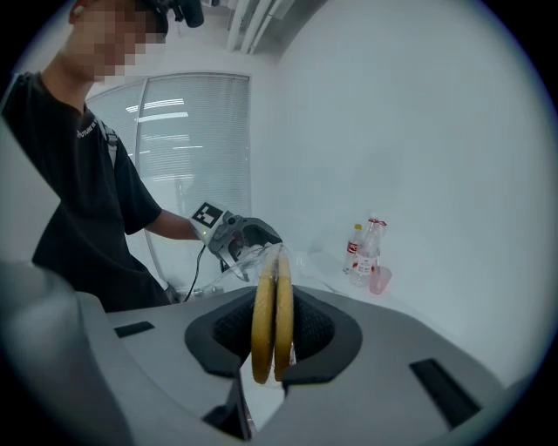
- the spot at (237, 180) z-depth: 133.0 centimeters
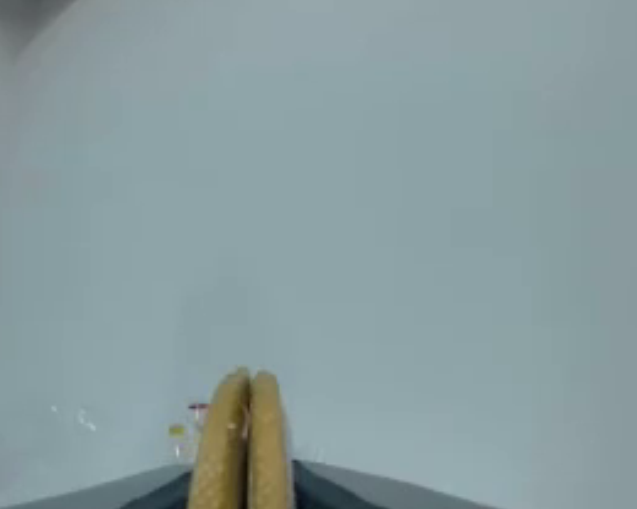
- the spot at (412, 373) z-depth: 58.1 centimeters
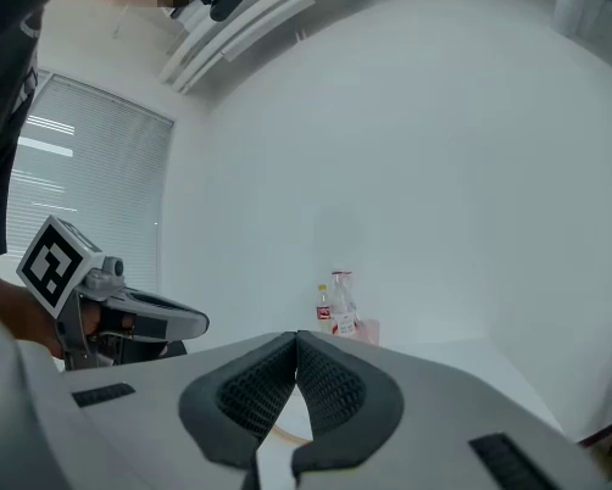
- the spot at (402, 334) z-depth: 57.2 centimeters
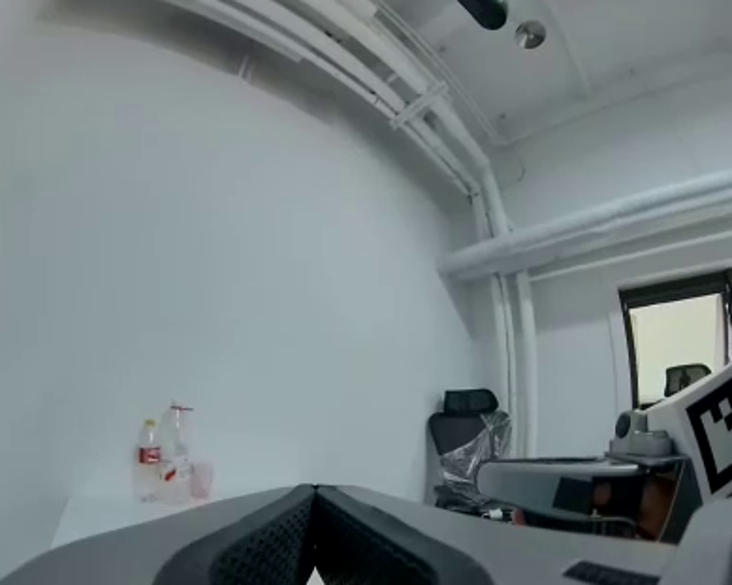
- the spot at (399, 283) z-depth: 186.1 centimeters
